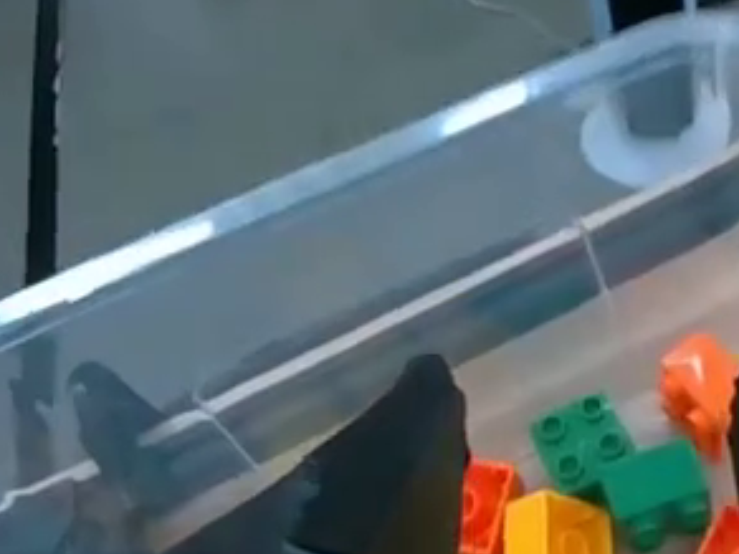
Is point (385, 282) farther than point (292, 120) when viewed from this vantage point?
No

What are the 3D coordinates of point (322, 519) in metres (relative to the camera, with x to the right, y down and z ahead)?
(-0.003, 0.019, 0.067)

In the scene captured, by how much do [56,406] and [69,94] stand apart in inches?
83.43

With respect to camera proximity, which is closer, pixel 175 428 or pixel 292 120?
pixel 175 428

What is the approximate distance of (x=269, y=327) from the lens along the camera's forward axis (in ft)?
0.88

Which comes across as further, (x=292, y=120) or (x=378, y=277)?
(x=292, y=120)

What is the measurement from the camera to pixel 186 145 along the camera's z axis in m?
1.92

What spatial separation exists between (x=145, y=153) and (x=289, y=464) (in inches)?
67.00

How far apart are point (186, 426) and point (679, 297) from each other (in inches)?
7.77

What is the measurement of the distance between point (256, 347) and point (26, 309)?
0.223 ft

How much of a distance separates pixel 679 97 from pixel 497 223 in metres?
0.07

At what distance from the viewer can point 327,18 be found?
6.668 feet

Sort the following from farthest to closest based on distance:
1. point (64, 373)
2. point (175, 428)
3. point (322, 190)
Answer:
point (175, 428), point (64, 373), point (322, 190)

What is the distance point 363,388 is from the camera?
0.33m

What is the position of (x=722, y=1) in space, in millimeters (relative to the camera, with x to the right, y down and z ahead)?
(725, -573, 1578)

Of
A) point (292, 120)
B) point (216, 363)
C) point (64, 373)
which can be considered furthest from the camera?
point (292, 120)

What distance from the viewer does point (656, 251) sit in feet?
1.07

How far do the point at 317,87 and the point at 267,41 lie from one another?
27.5 centimetres

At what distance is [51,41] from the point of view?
2.40 m

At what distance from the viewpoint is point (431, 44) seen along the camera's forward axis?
1837 millimetres

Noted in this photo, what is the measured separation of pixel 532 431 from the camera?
11.74 inches

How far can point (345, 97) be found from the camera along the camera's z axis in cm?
182.7

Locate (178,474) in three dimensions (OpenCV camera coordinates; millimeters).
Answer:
(-71, 76, 336)
